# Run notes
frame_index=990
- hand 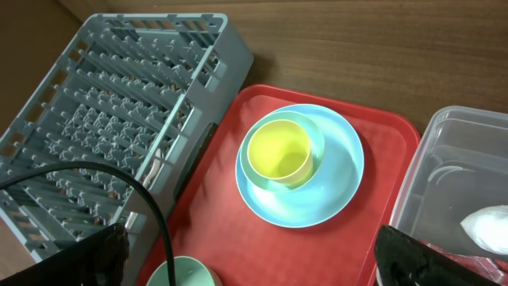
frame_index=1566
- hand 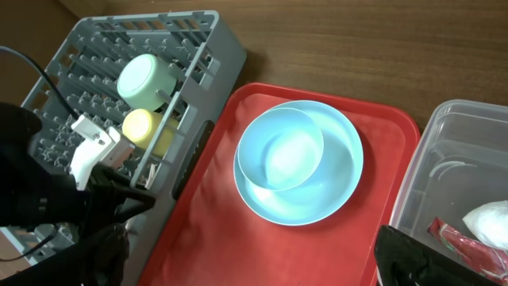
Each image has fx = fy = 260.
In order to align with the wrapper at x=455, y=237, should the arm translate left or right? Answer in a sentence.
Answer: Relative to the end effector, the wrapper at x=455, y=237 falls on the right.
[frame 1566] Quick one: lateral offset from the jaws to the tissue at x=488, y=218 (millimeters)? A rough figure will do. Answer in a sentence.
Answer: The side offset from the fingertips to the tissue at x=488, y=218 works out to 226 millimeters right.
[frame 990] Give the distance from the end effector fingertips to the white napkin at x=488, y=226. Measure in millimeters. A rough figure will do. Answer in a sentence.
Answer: From the fingertips, the distance to the white napkin at x=488, y=226 comes to 276 millimeters.
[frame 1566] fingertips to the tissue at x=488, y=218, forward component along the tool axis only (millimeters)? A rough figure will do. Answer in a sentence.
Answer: Moving straight along its axis, the tool tip reaches the level of the tissue at x=488, y=218 after 122 millimeters.
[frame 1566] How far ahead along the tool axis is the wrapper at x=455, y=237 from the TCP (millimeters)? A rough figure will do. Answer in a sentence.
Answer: In the gripper's forward direction, the gap from the tips to the wrapper at x=455, y=237 measures 125 millimeters.
